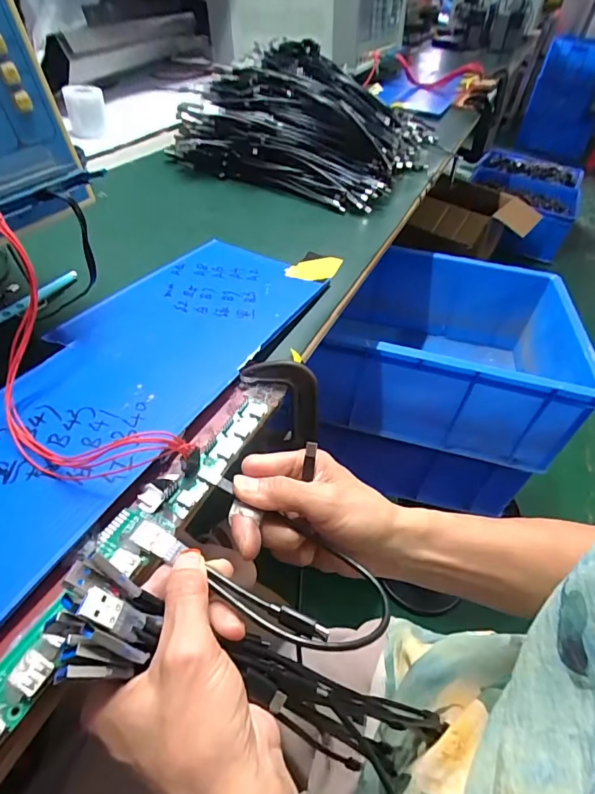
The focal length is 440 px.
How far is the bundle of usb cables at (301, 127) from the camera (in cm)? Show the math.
Edge pixels: (181, 103), (416, 170)
True size ≈ 38.7 cm
Size in the image = sqrt((416 - 181)^2 + (170 - 103)^2) = 244 px
Distance from the camera = focal length * true size / size in the image = 440 * 38.7 / 244 = 69.8 cm
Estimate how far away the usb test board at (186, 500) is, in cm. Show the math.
Edge pixels: (262, 385), (116, 567)
True size ≈ 14.7 cm
Size in the image = sqrt((262 - 116)^2 + (567 - 385)^2) = 233 px
Distance from the camera = focal length * true size / size in the image = 440 * 14.7 / 233 = 27.8 cm
